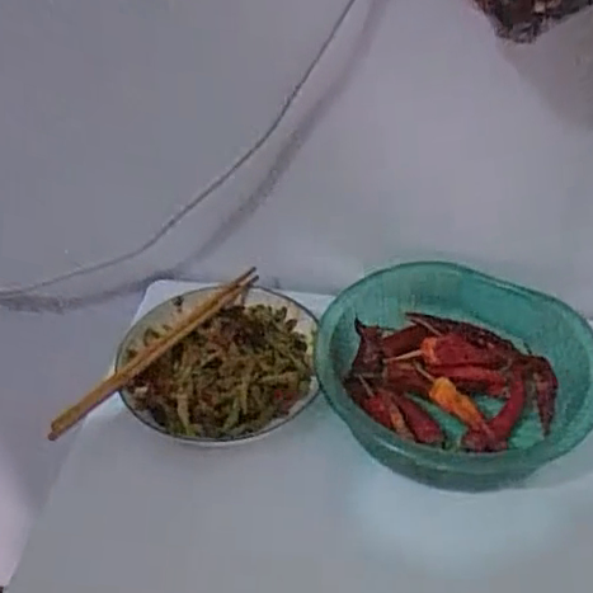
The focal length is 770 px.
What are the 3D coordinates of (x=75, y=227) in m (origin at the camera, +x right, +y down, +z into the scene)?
(-0.212, -0.066, 0.740)

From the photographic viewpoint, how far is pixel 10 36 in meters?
0.573

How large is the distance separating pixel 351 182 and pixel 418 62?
5.66 inches

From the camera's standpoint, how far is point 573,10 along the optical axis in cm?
45.7

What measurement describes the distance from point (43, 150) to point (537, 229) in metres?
0.432

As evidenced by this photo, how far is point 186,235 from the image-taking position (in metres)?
0.720

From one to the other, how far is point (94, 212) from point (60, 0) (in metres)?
0.240

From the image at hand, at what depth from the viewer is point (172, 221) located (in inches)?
27.83

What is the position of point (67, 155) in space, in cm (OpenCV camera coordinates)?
(-19.9, -12.3, 67.1)

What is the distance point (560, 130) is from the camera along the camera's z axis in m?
0.560

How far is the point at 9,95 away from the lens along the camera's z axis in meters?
0.632

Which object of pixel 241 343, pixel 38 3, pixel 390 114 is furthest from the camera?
pixel 241 343

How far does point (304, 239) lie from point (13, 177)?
27.3 centimetres

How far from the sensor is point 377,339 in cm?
65.6

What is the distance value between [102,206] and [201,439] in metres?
0.250

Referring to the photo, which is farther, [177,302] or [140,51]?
[177,302]

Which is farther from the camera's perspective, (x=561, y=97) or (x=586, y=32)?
(x=561, y=97)

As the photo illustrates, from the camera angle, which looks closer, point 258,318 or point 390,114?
point 390,114

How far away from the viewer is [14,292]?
80.3cm

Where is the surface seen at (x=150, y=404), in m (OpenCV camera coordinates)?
(-0.116, 0.086, 0.618)

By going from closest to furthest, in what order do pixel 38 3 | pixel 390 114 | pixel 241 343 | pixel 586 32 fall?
pixel 586 32
pixel 38 3
pixel 390 114
pixel 241 343

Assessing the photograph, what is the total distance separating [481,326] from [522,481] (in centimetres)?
14.1

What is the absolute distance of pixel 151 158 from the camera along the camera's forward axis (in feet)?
2.123
